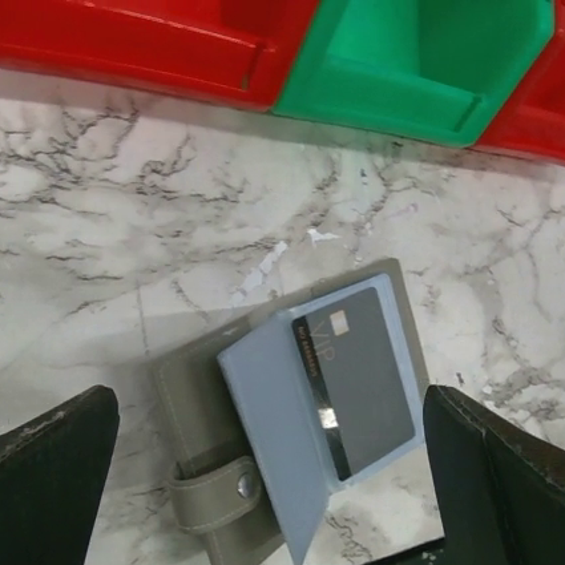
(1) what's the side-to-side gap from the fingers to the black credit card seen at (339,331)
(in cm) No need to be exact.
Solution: 3 centimeters right
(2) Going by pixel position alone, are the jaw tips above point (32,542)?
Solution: yes
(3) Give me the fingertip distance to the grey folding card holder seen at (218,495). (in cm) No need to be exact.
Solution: around 9 centimeters
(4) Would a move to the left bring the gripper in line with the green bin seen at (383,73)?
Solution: no
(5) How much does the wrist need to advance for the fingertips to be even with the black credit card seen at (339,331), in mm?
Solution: around 98 millimeters
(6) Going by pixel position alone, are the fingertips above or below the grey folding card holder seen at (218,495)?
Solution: above
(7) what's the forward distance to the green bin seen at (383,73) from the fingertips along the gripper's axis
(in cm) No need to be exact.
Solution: around 16 centimeters
